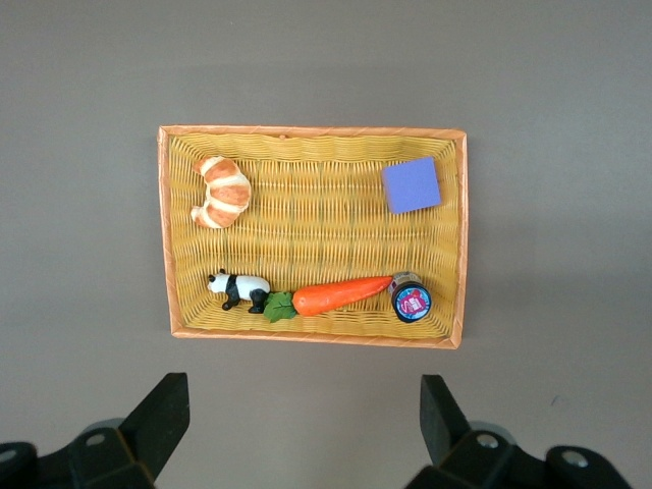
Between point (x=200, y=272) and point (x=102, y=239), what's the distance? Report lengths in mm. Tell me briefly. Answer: In the real scene, point (x=200, y=272) and point (x=102, y=239) are separated by 164 mm, point to point.
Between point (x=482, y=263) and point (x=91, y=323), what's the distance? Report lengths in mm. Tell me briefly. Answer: In the real scene, point (x=482, y=263) and point (x=91, y=323) are separated by 603 mm, point to point.
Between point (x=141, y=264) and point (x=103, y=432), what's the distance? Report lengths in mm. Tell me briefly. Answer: In the real scene, point (x=141, y=264) and point (x=103, y=432) are separated by 540 mm, point to point.
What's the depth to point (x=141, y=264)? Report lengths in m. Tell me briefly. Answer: The distance between the lens and point (x=141, y=264) is 0.596 m.
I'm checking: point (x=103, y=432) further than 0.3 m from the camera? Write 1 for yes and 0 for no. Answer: 0
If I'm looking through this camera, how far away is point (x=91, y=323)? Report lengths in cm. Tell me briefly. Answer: In camera coordinates, point (x=91, y=323) has a depth of 61.2 cm.
